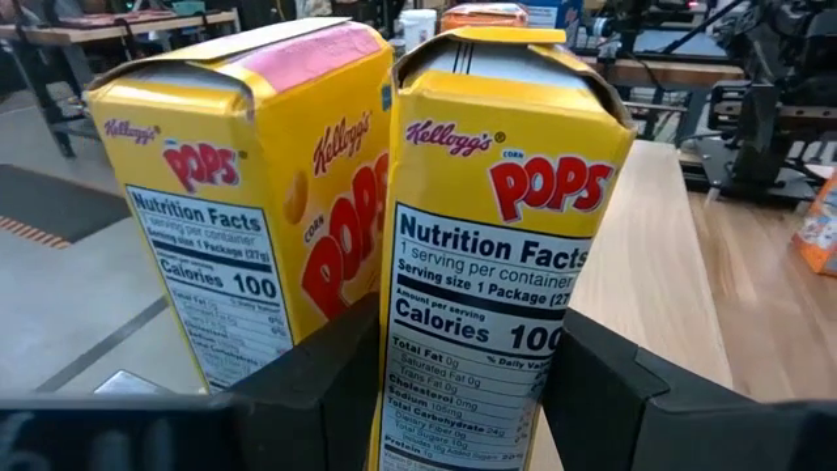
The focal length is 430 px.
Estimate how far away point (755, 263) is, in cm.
48.1
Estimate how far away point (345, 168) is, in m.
0.111
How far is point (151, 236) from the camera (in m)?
0.099
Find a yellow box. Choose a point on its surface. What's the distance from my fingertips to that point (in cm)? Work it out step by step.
Where the fingertips would meet: at (460, 313), depth: about 11.0 cm
Yellow box: at (513, 131), depth: about 6.5 cm
Forward = object depth - fingertip depth = 6.5 - 11.0 = -4.5 cm
Right of the fingertips: about 0.4 cm
Down from the fingertips: about -3.6 cm
Total distance = sqrt(forward^2 + right^2 + down^2) = sqrt((-4.5)^2 + 0.4^2 + (-3.6)^2) = 5.8 cm
